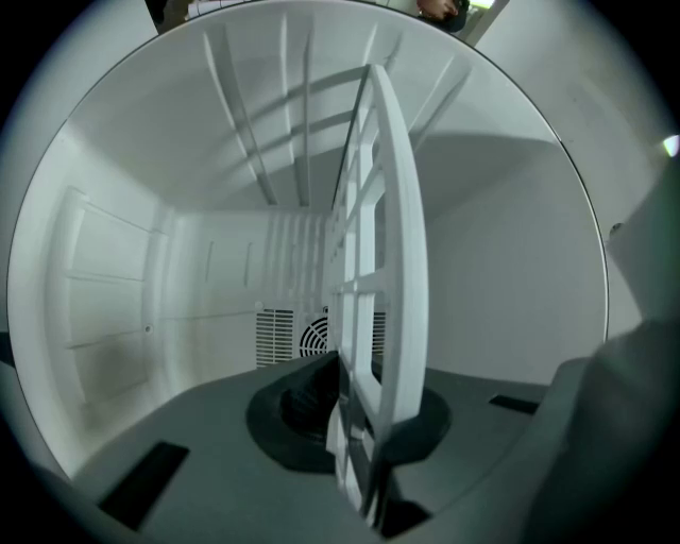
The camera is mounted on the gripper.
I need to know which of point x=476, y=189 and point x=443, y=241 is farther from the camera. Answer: Point x=443, y=241
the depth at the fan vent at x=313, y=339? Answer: 18.6 centimeters
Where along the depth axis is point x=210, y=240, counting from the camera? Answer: 17.9 centimeters
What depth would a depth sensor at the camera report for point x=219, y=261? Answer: 17.9 centimeters
